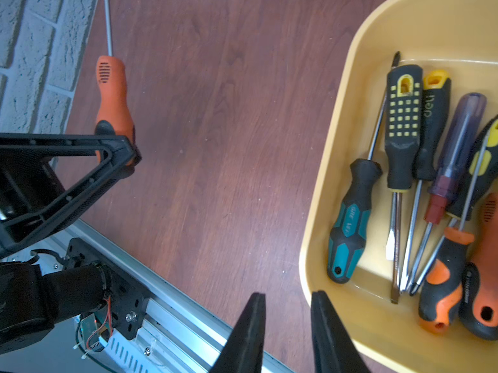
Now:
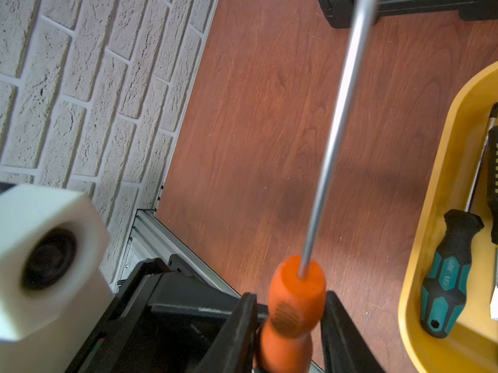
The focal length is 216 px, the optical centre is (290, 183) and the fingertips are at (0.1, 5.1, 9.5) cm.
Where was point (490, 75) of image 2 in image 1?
[386, 12]
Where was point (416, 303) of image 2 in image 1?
[323, 254]
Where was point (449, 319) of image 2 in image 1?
[349, 263]
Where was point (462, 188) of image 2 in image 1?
[368, 139]
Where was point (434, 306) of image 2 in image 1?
[337, 252]
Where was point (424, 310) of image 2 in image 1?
[329, 259]
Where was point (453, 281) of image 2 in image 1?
[354, 227]
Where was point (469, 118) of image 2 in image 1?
[372, 64]
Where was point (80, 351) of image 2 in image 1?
out of view
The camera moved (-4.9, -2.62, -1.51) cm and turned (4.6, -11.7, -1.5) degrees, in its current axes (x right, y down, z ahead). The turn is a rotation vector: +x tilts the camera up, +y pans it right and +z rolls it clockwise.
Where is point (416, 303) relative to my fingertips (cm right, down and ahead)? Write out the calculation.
In image 1: (323, 254)
Lens distortion: small
With the camera's turn undone = (323, 254) rotated by (-4.6, 11.7, 1.5) degrees = (370, 280)
Parallax in x = 370 − 416 = -46 px
Pixels from centre = 370 − 290 = 80 px
Depth = (focal length × move right − pixels from centre × move ahead) / parallax = (216 × (-4.9) − 80 × (-1.51)) / (-46) = (-1058.4 − (-120.8)) / (-46) = -937.6 / (-46) = 20.4 cm
Right of the camera ≈ 11.9 cm
Down from the camera ≈ 10.7 cm
From the fingertips = (right, down, depth) − fingertips = (11.9, 10.7, 20.4) − (0.1, 5.1, 9.5) = (11.8, 5.6, 10.9) cm
Between the fingers? no
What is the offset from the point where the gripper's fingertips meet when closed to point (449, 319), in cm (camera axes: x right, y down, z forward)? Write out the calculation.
In image 1: (349, 263)
Lens distortion: small
With the camera's turn undone = (349, 263) rotated by (-4.6, 11.7, 1.5) degrees = (400, 293)
Parallax in x = 400 − 449 = -49 px
Pixels from centre = 400 − 290 = 110 px
Depth = (focal length × move right − pixels from centre × move ahead) / parallax = (216 × (-4.9) − 110 × (-1.51)) / (-49) = (-1058.4 − (-166.1)) / (-49) = -892.3 / (-49) = 18.2 cm
Right of the camera ≈ 13.5 cm
Down from the camera ≈ 10.8 cm
From the fingertips = (right, down, depth) − fingertips = (13.5, 10.8, 18.2) − (0.1, 5.1, 9.5) = (13.4, 5.7, 8.7) cm
Between the fingers? no
